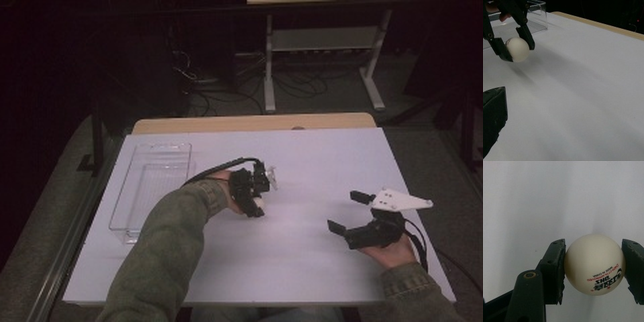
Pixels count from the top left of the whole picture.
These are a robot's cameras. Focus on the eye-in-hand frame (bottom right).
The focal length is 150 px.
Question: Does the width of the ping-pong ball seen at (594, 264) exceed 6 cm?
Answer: No.

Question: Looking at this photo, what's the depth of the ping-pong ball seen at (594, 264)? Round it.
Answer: The depth of the ping-pong ball seen at (594, 264) is 0.07 m.

